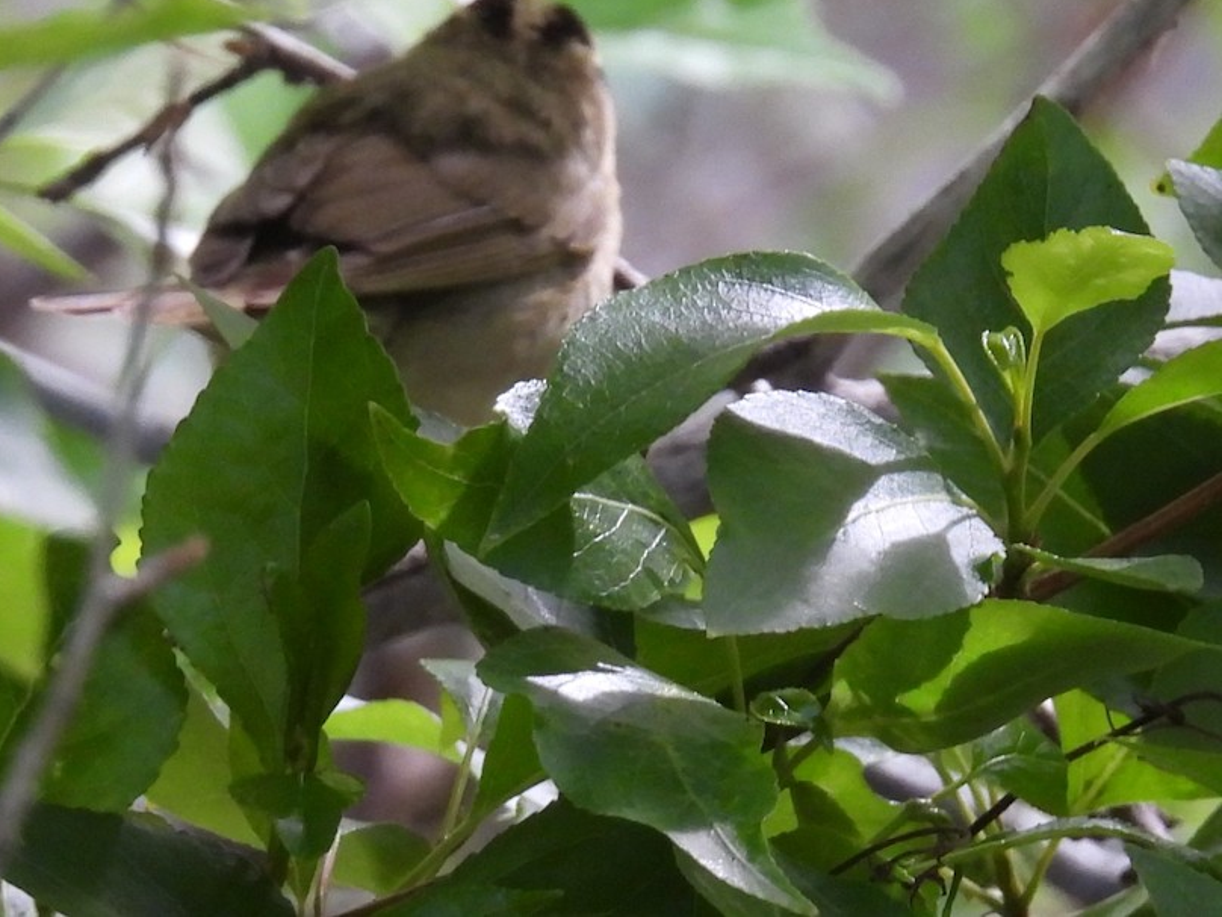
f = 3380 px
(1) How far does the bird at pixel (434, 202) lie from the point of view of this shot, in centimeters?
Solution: 57.8 cm
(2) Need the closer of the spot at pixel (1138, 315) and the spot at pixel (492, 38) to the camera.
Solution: the spot at pixel (1138, 315)
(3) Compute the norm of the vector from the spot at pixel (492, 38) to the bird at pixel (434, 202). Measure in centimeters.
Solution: 7.4 cm
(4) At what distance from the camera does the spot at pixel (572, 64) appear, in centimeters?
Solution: 63.8 cm
